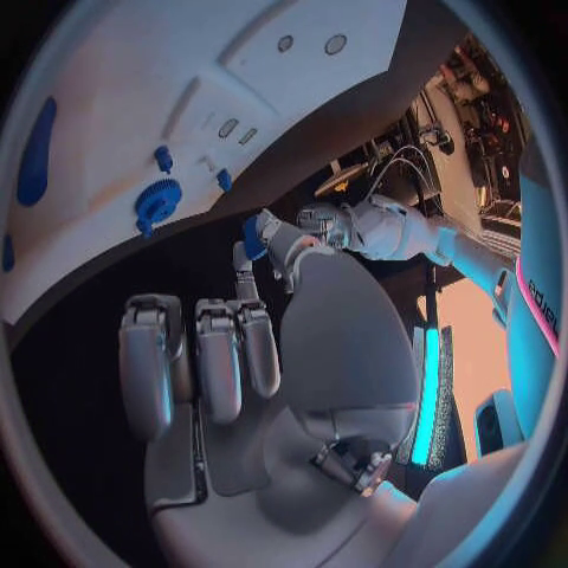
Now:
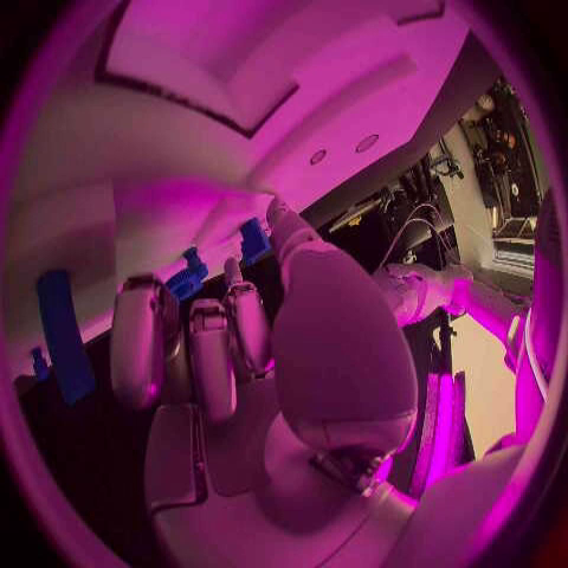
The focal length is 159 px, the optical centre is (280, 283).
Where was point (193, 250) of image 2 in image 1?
[163, 149]
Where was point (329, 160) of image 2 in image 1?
[297, 53]
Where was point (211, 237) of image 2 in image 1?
[181, 125]
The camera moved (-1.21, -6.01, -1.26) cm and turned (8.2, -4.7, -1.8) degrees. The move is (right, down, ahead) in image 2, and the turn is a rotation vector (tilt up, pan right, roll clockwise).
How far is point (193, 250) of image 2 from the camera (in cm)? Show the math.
In image 1: (163, 149)
Lens distortion: too large to triangulate
Depth ≈ 13.3 cm
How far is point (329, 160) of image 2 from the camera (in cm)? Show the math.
In image 1: (297, 53)
Lens distortion: too large to triangulate
Depth ≈ 11.1 cm
